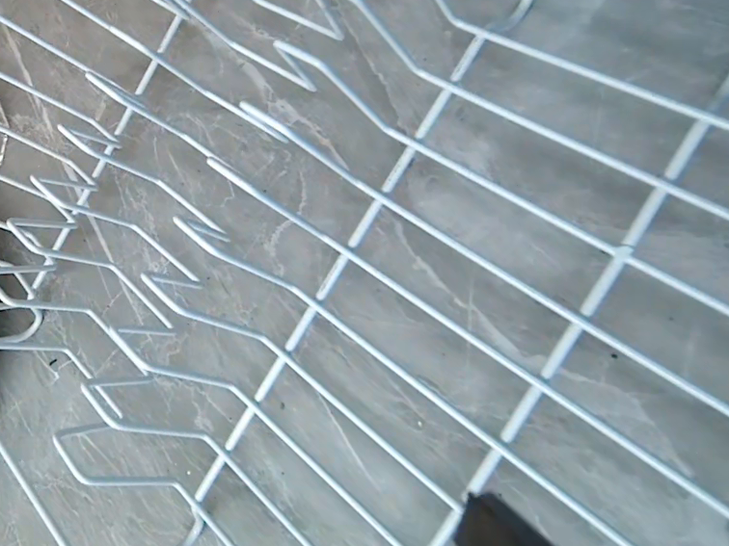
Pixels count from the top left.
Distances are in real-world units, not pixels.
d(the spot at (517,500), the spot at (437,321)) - 7 centimetres.
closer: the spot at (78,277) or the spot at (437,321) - The spot at (437,321).
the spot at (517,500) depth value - 29 centimetres.
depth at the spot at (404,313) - 31 centimetres.
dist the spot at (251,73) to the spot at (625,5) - 16 centimetres.
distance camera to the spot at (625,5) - 30 centimetres.
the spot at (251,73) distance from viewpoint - 34 centimetres.
